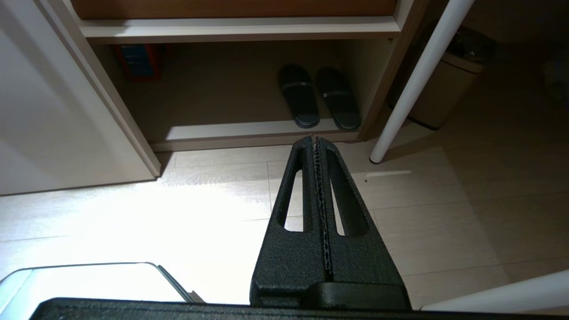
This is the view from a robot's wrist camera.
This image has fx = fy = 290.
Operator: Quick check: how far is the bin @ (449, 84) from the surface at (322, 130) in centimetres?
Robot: 40.2 centimeters
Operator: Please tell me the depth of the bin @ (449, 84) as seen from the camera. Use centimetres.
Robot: 85.7 centimeters
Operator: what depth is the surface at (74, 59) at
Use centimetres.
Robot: 50.7 centimeters
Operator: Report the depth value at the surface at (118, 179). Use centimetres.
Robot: 83.1 centimeters
